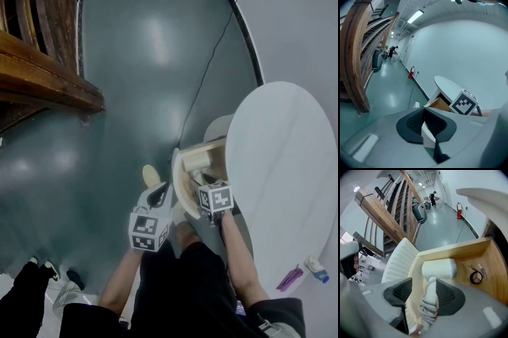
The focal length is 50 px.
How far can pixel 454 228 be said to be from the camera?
1.035 metres

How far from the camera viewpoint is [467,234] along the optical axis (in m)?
0.814

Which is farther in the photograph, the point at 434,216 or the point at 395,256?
the point at 434,216

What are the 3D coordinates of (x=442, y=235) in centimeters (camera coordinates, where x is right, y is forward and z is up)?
(42.5, 108.1, 42.6)

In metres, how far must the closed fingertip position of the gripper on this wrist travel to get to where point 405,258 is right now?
0.071

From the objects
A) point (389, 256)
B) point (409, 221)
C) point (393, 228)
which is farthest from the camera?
point (389, 256)

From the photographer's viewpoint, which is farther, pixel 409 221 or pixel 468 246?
pixel 409 221

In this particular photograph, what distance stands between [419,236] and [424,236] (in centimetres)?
16.0

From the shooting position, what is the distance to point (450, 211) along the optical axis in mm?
1633

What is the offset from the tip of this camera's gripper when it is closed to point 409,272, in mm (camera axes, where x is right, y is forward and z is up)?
(-38, 45, -6)

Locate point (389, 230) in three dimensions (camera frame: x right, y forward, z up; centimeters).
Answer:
(-43.4, 52.1, 29.5)

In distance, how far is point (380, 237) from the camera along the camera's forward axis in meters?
1.446

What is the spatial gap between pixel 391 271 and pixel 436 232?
132.1 cm

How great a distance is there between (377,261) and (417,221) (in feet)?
7.256

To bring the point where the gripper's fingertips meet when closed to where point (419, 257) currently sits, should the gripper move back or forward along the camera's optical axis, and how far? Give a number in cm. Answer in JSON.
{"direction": "forward", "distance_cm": 6.9}

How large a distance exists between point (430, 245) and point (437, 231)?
460 millimetres

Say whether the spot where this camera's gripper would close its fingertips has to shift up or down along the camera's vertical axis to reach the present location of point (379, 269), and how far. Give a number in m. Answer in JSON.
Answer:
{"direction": "down", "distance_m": 0.505}

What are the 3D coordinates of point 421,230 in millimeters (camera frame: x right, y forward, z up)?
(-90, 1529, 768)

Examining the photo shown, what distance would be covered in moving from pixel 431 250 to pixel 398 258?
0.334 ft

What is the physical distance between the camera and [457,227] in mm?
1025

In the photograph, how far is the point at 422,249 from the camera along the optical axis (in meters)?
1.109

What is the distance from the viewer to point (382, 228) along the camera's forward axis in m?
0.494

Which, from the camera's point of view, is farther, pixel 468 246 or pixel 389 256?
pixel 389 256

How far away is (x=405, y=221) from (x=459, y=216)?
150.9cm

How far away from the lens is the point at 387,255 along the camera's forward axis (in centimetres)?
151.3

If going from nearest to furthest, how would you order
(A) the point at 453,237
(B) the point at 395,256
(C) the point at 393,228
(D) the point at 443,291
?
(D) the point at 443,291
(B) the point at 395,256
(C) the point at 393,228
(A) the point at 453,237

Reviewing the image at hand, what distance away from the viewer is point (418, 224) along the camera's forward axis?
1.559 meters
